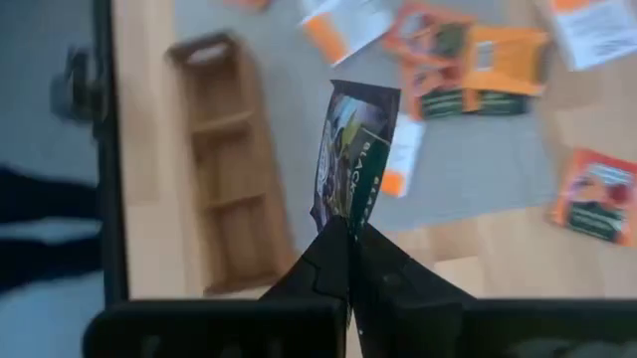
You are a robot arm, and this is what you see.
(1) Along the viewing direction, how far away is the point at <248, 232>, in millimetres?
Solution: about 336 millimeters
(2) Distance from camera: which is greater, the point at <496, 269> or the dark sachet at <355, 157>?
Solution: the point at <496, 269>
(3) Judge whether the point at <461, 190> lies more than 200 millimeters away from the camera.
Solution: yep
